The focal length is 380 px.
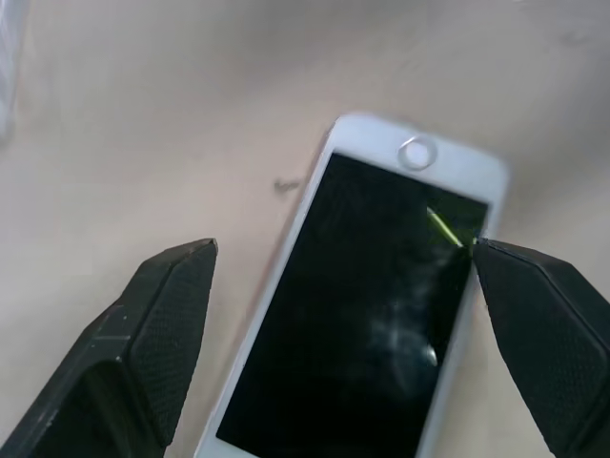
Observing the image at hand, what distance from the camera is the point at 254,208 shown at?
0.379 ft

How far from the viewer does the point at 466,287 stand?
0.107 meters

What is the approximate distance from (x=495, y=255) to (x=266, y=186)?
0.067m

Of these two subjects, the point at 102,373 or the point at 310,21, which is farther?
the point at 310,21

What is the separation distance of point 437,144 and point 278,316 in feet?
0.237

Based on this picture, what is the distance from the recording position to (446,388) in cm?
10.0

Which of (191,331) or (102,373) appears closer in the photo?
(102,373)

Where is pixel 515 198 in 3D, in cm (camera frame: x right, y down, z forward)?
(6.4, -1.0, 11.4)

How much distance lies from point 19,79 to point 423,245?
147 mm

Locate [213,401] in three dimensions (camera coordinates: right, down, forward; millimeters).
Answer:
(-25, 47, 102)

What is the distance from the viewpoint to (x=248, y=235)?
0.113 m

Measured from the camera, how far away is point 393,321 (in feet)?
0.345

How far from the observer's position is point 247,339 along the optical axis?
0.348ft

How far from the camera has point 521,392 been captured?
0.077 m

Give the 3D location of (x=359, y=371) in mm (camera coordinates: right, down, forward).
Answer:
(15, 39, 102)

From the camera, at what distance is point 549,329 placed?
68mm

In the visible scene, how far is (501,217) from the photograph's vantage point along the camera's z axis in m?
0.112

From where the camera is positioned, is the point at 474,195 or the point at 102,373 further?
the point at 474,195

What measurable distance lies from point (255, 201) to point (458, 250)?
62 millimetres

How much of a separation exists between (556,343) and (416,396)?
0.044 metres

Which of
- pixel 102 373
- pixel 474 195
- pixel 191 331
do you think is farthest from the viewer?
pixel 474 195

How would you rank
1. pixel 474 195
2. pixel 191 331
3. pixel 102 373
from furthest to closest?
pixel 474 195, pixel 191 331, pixel 102 373

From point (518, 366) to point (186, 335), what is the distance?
70mm
